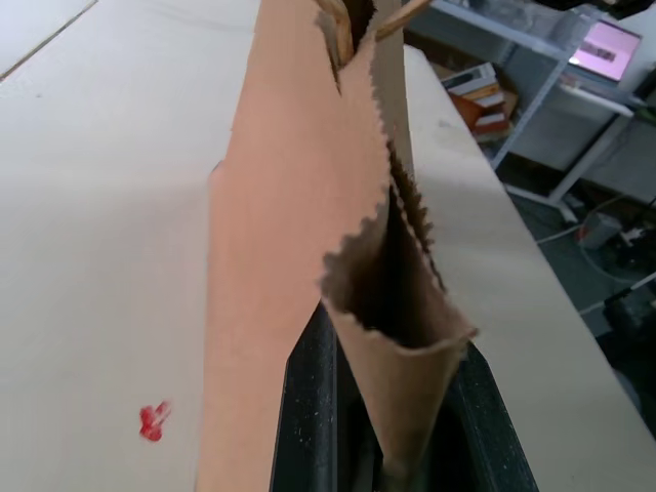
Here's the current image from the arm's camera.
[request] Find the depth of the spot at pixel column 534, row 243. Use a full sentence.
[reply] From where the picture was taken, the spot at pixel column 534, row 243 is about 32.6 cm away.
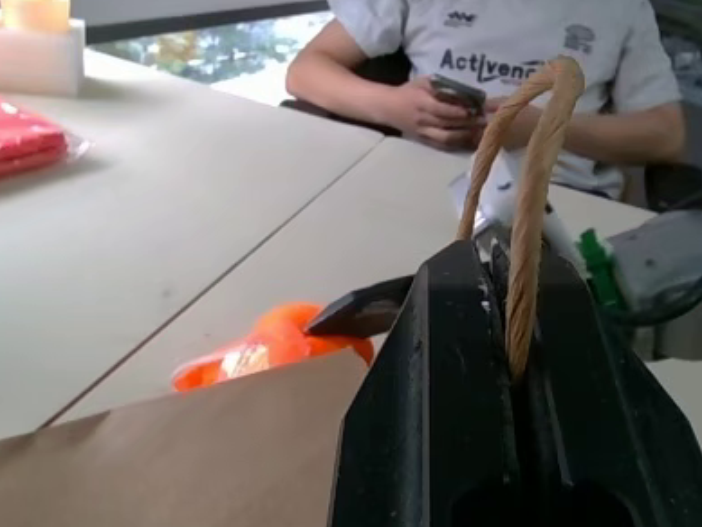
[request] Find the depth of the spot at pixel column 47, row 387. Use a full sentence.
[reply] From where the picture was taken, the spot at pixel column 47, row 387 is about 35.8 cm away.
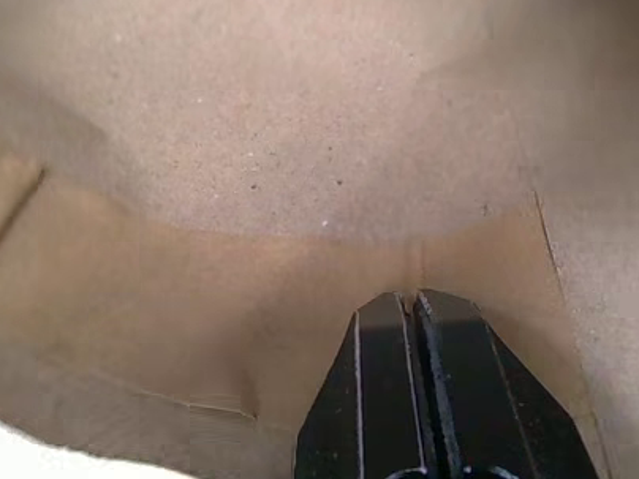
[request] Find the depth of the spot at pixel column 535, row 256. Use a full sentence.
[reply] From where the picture was taken, the spot at pixel column 535, row 256 is about 10.5 cm away.
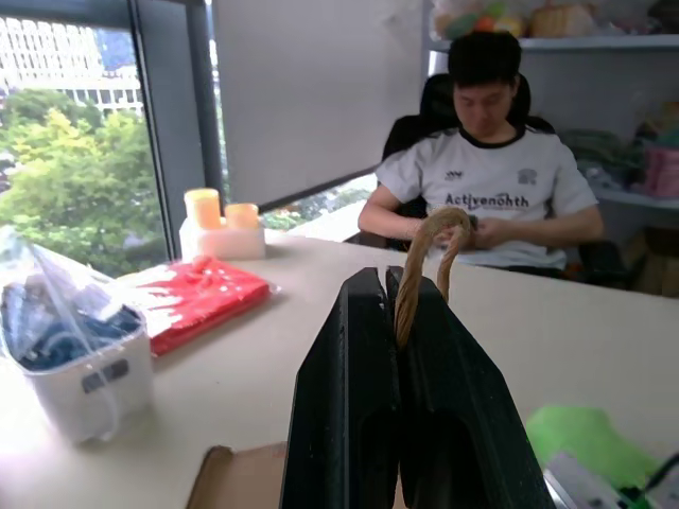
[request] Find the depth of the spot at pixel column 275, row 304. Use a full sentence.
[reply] From where the picture was taken, the spot at pixel column 275, row 304 is about 61.8 cm away.
